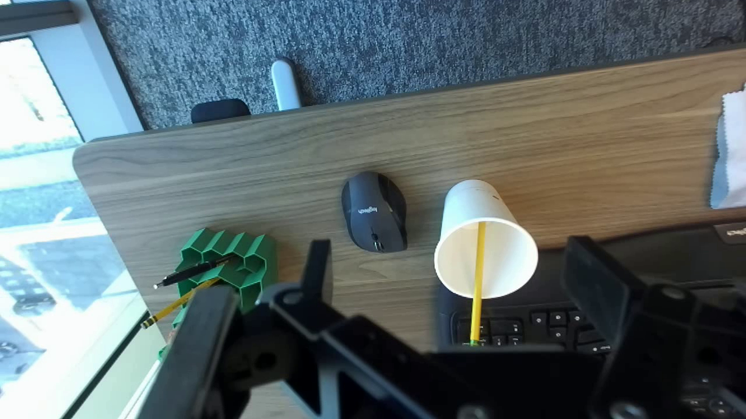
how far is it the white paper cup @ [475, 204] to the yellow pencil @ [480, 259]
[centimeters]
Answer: 5.7
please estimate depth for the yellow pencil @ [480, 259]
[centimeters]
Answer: 42.0
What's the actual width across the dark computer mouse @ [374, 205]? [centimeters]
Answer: 6.8
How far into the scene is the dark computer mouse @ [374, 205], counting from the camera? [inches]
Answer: 17.8
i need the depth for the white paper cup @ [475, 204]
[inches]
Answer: 16.0
